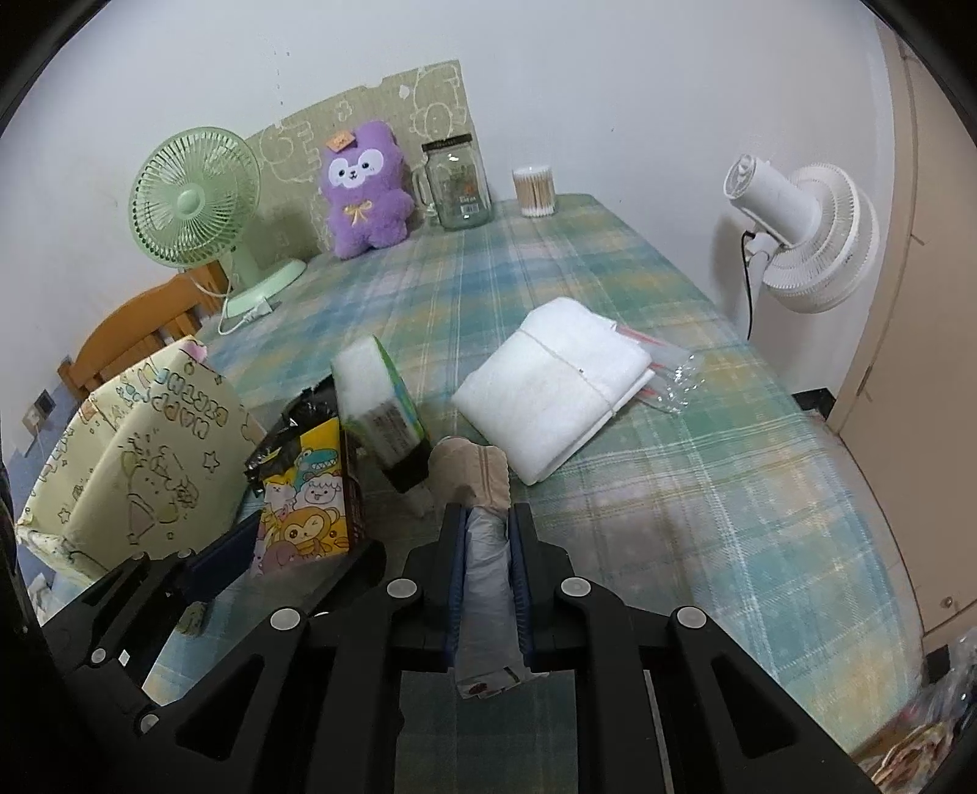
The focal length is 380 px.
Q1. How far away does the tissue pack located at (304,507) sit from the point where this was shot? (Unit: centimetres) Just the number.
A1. 13.4

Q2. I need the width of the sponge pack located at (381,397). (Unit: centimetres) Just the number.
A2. 2.5

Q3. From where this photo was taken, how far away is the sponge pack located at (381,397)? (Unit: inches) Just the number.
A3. 5.1

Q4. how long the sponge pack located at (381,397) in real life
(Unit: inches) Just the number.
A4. 2.6

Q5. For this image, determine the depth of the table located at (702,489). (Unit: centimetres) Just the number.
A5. 15.0

